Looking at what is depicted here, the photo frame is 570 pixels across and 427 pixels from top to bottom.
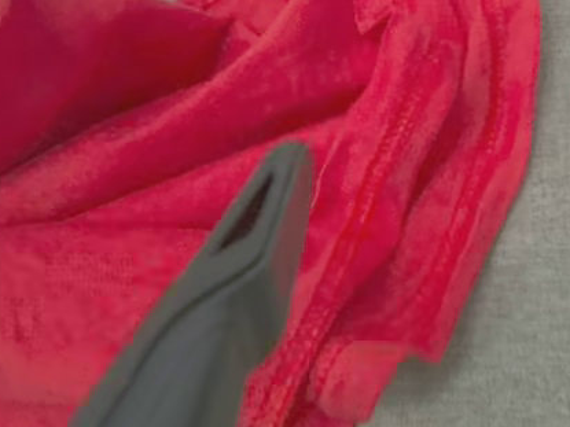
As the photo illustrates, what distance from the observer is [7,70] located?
171mm

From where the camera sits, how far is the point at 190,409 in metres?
0.073

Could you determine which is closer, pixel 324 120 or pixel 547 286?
pixel 547 286

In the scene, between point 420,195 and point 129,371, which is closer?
point 129,371

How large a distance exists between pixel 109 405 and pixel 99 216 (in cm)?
12.7

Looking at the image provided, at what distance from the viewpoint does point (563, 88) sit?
0.582 ft

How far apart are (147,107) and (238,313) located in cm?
12.3

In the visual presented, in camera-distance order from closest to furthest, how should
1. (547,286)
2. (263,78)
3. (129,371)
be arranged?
(129,371)
(547,286)
(263,78)

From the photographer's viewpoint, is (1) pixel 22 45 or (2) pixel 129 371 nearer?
(2) pixel 129 371

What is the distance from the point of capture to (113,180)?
0.192 metres

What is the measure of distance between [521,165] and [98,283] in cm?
11.1

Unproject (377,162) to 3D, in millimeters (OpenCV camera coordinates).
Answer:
(23, -13, 169)

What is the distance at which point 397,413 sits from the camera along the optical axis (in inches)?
6.61

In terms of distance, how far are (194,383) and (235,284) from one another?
13 millimetres

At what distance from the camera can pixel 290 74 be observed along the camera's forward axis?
0.616 ft

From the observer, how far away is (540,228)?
16.7 cm

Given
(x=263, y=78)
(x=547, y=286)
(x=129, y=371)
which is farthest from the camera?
(x=263, y=78)

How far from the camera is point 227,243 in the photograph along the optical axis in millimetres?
91

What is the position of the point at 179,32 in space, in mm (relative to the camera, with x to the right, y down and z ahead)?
(-30, -53, 199)

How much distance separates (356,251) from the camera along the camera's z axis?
166 mm

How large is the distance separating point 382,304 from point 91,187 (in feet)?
0.271

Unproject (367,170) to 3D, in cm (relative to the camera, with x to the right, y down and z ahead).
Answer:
(2.0, -1.1, 16.9)
